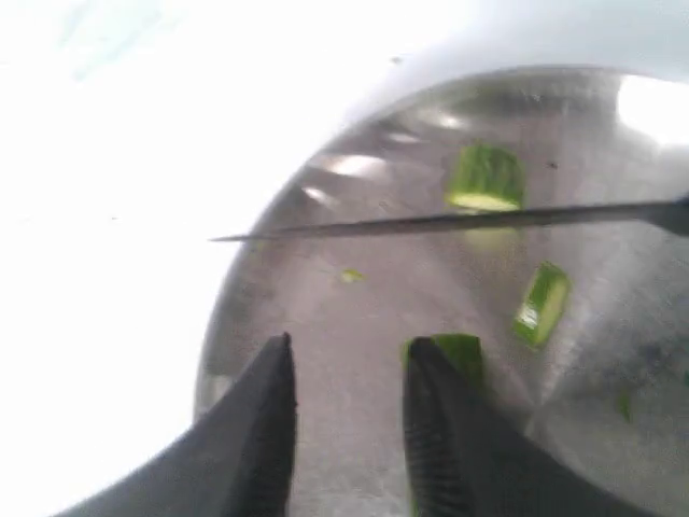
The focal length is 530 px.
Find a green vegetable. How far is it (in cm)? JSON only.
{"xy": [536, 318], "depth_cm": 19.8}
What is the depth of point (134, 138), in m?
0.290
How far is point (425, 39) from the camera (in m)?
0.254
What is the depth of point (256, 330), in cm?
22.9
